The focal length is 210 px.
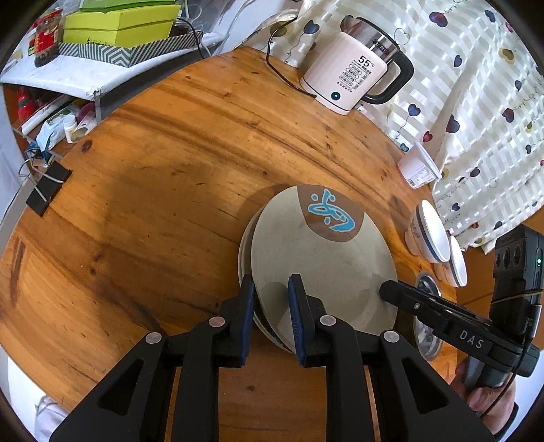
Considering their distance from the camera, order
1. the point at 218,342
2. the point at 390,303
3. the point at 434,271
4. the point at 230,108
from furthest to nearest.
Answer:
the point at 434,271 → the point at 230,108 → the point at 390,303 → the point at 218,342

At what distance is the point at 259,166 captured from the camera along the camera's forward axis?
21.7 cm

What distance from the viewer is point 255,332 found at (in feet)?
0.47

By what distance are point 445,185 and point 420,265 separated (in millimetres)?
592

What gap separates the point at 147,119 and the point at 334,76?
377 mm

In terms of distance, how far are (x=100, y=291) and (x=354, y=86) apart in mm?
522

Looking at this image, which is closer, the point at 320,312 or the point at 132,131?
the point at 320,312

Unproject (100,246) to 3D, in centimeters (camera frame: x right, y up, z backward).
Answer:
(-12.3, -1.4, -11.5)

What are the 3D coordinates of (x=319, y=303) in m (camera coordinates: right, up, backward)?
(0.023, -0.036, -0.093)

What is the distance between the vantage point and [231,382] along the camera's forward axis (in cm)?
11.7

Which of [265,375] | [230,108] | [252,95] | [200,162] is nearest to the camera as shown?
[265,375]

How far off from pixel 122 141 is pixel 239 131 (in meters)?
0.14

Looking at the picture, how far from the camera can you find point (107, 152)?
14.2 centimetres

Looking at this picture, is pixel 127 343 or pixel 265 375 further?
pixel 265 375

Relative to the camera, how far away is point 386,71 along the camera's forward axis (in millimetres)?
319

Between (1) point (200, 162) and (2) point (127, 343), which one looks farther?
(1) point (200, 162)

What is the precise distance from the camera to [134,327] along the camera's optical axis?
10.6cm

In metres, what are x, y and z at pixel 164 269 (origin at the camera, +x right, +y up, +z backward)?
(-0.076, -0.029, -0.133)

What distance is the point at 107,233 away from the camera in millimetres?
121

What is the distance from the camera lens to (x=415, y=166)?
0.41 meters

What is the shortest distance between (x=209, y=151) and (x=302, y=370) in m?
0.22

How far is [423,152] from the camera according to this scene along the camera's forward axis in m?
0.39

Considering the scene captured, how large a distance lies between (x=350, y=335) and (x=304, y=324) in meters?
0.02
